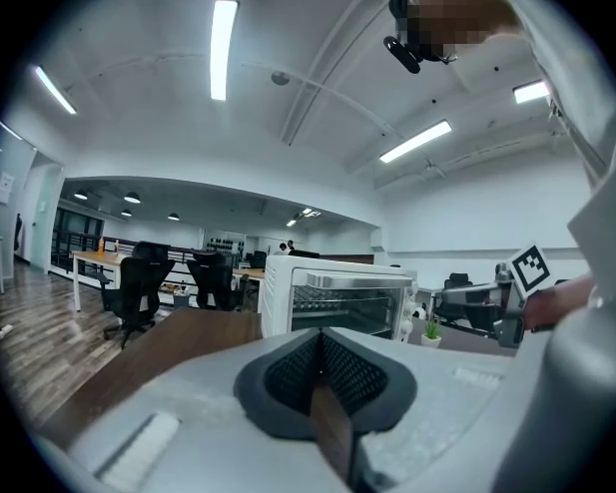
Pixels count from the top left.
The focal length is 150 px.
The depth gap between the spot at pixel <386, 238> and the farther spot at pixel <279, 237> is 0.92 m.
Comparing the spot at pixel <401, 189> with the spot at pixel <437, 166>, the nearer to the camera is the spot at pixel <437, 166>.
Of the spot at pixel <293, 214> and the spot at pixel <449, 201>, the more remote from the camera is the spot at pixel <293, 214>.
Along the camera's viewing axis, the spot at pixel <212, 303> is 1.53 m out.
